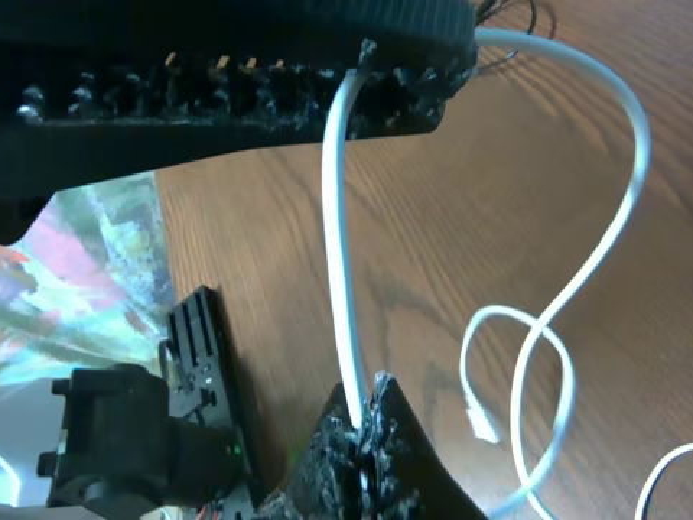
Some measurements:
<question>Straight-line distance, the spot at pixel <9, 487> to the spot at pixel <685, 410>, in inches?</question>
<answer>15.2</answer>
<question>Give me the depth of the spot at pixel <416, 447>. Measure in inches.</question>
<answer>2.6</answer>
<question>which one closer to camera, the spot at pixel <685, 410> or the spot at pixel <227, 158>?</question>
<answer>spot at pixel <685, 410></answer>
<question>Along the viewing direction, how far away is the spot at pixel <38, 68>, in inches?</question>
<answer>2.5</answer>
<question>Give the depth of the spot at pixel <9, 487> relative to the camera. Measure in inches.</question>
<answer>10.2</answer>
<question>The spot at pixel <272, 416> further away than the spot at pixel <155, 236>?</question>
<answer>No</answer>
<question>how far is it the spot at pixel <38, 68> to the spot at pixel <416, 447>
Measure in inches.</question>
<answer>2.9</answer>
